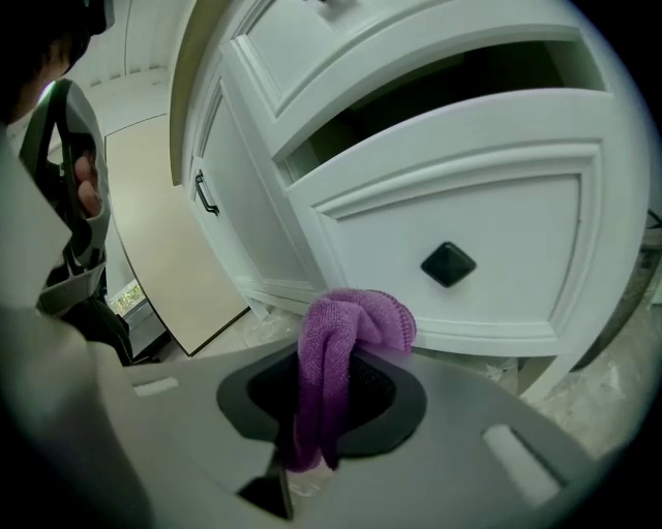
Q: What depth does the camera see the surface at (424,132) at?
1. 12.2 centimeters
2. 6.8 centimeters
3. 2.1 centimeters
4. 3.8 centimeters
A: 2.
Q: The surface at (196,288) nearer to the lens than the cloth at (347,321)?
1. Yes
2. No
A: 2.
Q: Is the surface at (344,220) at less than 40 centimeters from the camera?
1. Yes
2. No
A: 1.
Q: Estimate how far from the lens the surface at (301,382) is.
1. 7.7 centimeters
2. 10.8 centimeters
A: 1.
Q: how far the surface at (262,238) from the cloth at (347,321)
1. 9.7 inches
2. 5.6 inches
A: 1.
